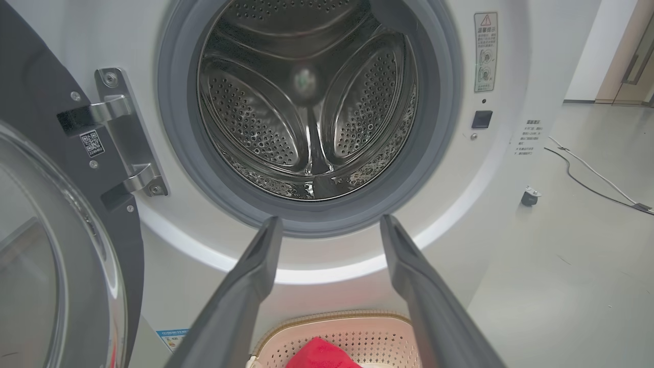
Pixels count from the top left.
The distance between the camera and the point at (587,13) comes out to 22 cm.
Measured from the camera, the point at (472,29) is 24 cm away.
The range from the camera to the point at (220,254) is 34 cm.
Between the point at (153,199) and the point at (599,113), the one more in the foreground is the point at (153,199).
